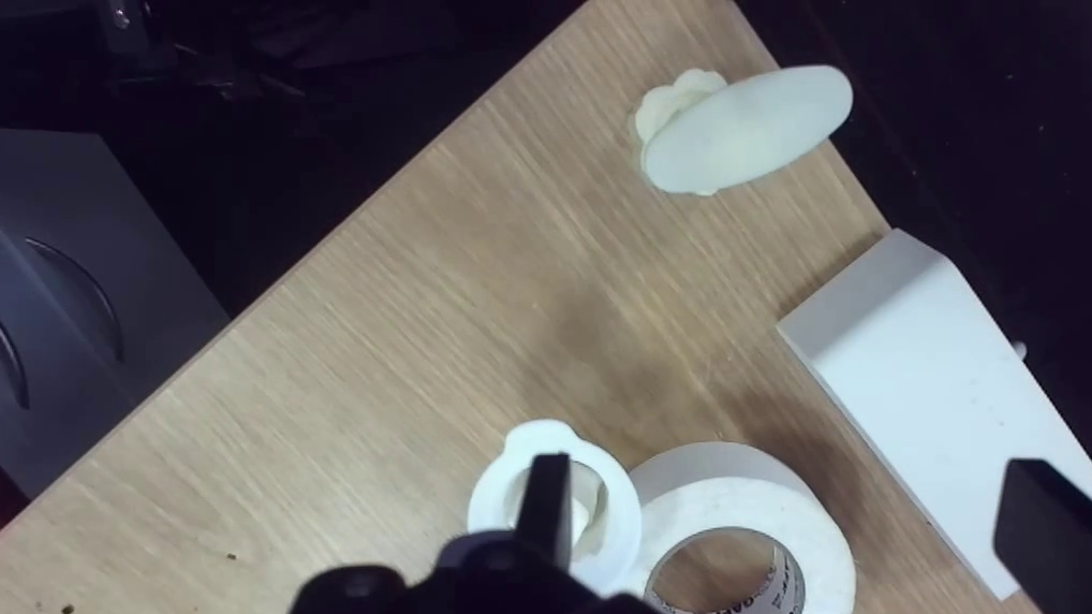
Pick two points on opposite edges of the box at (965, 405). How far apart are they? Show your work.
True size ≈ 7.6 cm
Edges: (888, 468), (1022, 360)
Size in the image = sqrt((1022 - 888)^2 + (468 - 360)^2) = 172 px
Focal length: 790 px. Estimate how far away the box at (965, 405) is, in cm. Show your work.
Depth = focal length * true size / size in the image = 790 * 7.6 / 172 = 34.9 cm
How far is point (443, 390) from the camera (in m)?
0.40
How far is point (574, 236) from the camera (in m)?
0.38
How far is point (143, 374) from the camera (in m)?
0.79
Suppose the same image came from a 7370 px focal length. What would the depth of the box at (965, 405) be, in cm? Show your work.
Depth = focal length * true size / size in the image = 7370 * 7.6 / 172 = 325.7 cm
